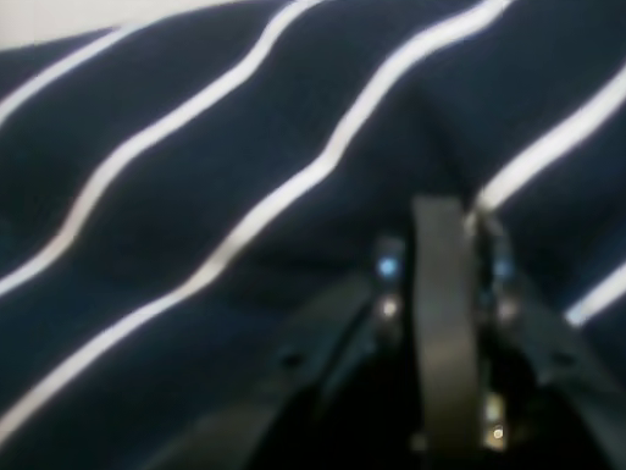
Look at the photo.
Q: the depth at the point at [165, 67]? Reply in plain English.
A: In camera coordinates, the point at [165, 67] has a depth of 16.9 centimeters.
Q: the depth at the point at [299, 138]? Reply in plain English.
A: In camera coordinates, the point at [299, 138] has a depth of 15.2 centimeters.
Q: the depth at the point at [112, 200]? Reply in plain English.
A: In camera coordinates, the point at [112, 200] has a depth of 16.6 centimeters.
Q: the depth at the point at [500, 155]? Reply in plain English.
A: In camera coordinates, the point at [500, 155] has a depth of 13.0 centimeters.
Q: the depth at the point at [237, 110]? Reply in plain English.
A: In camera coordinates, the point at [237, 110] has a depth of 15.9 centimeters.
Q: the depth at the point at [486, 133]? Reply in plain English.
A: In camera coordinates, the point at [486, 133] has a depth of 13.3 centimeters.
